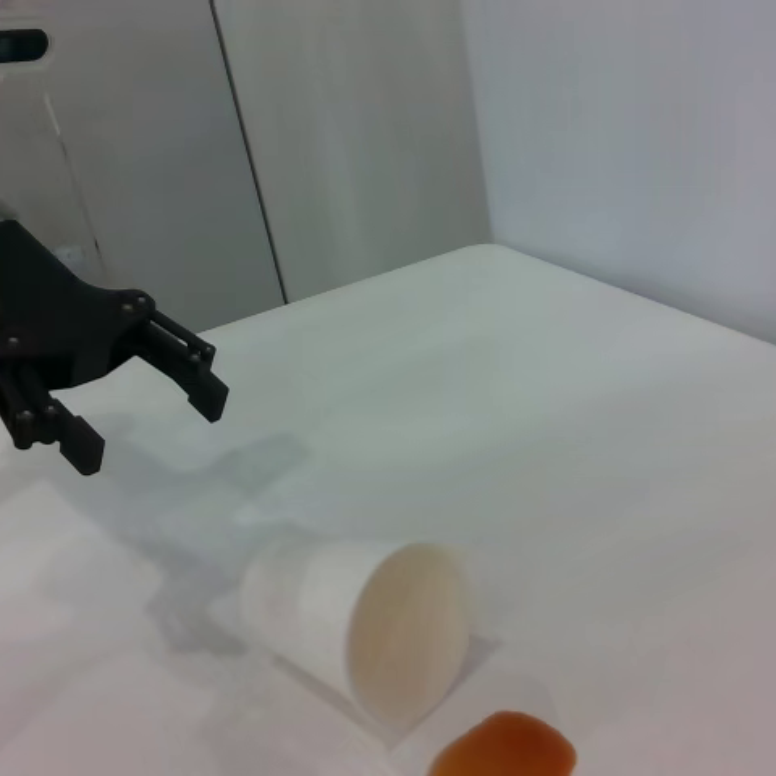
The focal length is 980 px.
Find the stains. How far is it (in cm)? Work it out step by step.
Pixel: (503, 747)
Edge pixels: (450, 743), (571, 743)
Apparent size = 571 - 450 = 121 px
Real size ≈ 4.7 cm
Depth = focal length * real size / apparent size = 980 * 4.7 / 121 = 38.1 cm
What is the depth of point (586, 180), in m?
0.815
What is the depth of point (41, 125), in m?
1.632
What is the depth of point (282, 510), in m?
0.580
